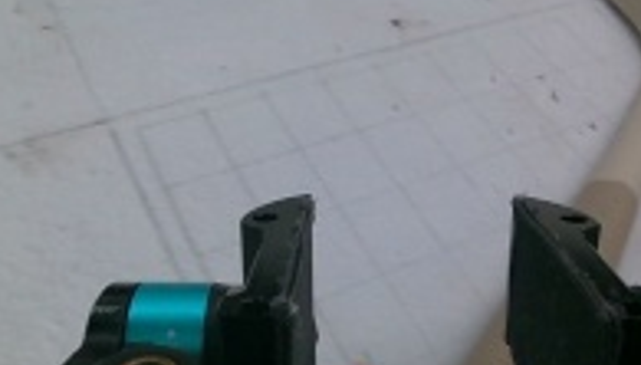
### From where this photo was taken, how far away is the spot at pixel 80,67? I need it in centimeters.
22.1 centimeters

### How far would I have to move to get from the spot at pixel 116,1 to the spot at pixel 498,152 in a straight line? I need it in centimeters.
13.6 centimeters

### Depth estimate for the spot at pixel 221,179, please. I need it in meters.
0.196 meters

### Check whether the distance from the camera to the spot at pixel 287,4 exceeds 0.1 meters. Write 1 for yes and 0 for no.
1

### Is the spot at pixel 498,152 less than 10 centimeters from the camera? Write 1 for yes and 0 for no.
0

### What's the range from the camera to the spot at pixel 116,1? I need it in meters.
0.246 meters

